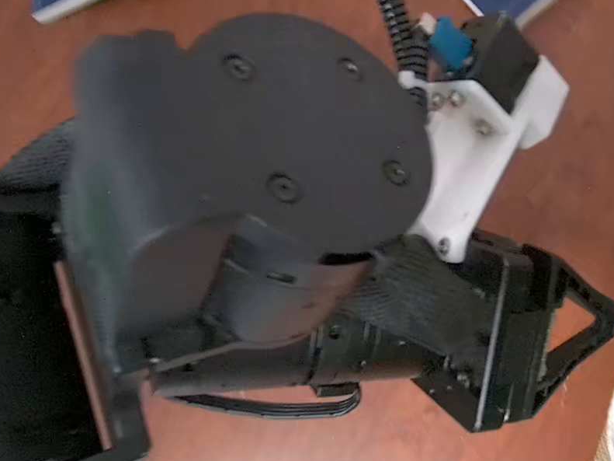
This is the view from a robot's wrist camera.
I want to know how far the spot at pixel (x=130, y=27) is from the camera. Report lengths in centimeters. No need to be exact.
around 51 cm

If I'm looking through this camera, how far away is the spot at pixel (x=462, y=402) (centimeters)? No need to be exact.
around 21 cm

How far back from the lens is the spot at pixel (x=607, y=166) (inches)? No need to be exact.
around 13 in

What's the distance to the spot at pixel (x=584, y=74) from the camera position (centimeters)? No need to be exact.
around 35 cm

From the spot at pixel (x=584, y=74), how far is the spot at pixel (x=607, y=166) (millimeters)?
around 69 mm

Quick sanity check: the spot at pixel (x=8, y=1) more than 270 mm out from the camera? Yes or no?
yes

